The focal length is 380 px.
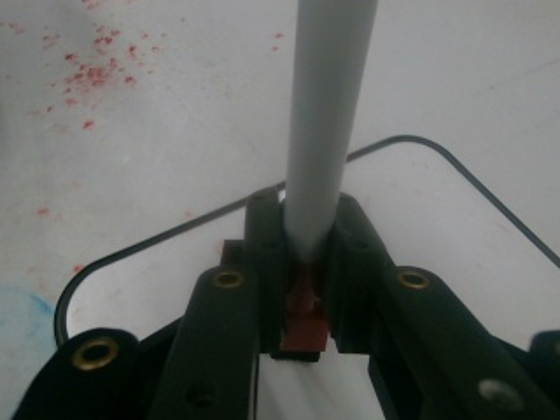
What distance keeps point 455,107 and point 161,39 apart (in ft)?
0.50

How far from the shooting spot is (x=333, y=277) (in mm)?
85

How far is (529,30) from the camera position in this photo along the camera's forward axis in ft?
0.75

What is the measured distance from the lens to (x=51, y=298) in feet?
0.39

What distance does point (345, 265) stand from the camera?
78 mm

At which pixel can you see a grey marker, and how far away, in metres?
(329,114), 0.069 metres

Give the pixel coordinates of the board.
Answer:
(441, 230)

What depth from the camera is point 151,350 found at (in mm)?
64

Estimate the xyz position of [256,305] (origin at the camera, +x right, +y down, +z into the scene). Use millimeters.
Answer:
(-4, 16, 65)

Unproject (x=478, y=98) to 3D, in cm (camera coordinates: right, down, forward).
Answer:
(9.8, -5.5, 19.1)

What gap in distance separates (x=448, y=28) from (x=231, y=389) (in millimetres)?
241

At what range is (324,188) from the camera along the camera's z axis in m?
0.08

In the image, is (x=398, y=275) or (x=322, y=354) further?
(x=322, y=354)

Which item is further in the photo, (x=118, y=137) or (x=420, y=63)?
(x=420, y=63)

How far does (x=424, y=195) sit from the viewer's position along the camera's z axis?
0.497ft

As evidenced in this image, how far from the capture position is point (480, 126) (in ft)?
0.59

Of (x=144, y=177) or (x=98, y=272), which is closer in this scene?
(x=98, y=272)

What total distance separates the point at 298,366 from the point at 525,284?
0.09m

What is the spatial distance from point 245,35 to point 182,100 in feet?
0.20
